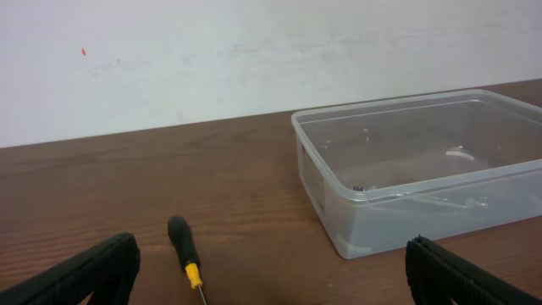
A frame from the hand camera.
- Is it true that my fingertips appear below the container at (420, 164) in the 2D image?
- Yes.
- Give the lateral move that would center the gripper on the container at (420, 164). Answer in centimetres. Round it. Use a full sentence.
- Lining my fingers up with the container at (420, 164) takes a sideways move of 23 centimetres right.
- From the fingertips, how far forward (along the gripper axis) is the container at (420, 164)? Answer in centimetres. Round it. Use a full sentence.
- The gripper's remaining advance to be level with the container at (420, 164) is 30 centimetres.
